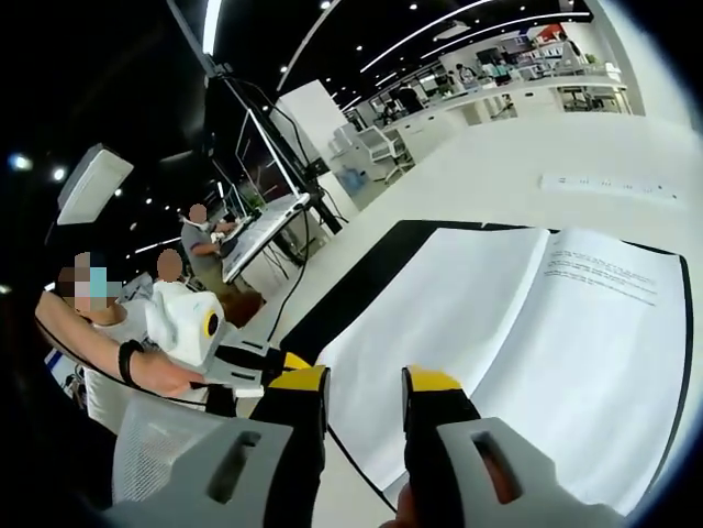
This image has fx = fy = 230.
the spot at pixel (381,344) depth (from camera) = 236 mm
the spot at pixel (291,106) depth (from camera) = 3456 mm
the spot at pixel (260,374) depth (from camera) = 209 mm
